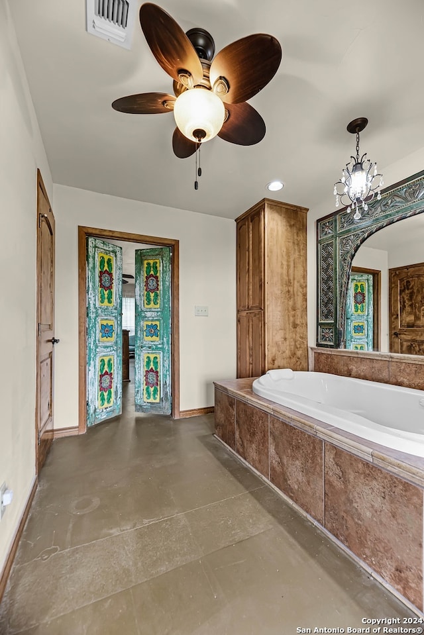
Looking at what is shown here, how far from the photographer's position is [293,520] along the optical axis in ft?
4.72

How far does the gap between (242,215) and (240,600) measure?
323 centimetres

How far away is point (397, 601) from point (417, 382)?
1488mm

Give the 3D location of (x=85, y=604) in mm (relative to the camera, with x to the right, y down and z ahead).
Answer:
(-473, 1076, 1019)

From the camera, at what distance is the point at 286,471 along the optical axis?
160 centimetres

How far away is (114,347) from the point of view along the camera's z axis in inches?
122

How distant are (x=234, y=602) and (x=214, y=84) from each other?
6.92 ft

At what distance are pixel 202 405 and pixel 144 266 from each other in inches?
71.0

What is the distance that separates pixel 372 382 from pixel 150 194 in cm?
273

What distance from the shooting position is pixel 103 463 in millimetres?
2055

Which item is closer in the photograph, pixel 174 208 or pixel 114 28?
pixel 114 28

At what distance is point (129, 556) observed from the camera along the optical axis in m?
1.23

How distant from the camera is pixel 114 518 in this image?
147cm

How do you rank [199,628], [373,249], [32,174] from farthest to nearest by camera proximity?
1. [373,249]
2. [32,174]
3. [199,628]

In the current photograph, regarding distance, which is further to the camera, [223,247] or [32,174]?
[223,247]

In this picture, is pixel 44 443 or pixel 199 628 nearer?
pixel 199 628

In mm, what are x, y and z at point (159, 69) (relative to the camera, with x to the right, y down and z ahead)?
(-279, -1314, 1440)

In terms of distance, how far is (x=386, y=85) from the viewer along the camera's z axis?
1.50m

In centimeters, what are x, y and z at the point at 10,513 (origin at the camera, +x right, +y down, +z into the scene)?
(-90, 87, 121)

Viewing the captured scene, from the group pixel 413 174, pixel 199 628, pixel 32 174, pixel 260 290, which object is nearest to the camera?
pixel 199 628

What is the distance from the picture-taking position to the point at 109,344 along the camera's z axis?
306 cm

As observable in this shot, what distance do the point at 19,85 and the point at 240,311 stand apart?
2.61 metres

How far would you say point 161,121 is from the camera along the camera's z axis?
1768 millimetres
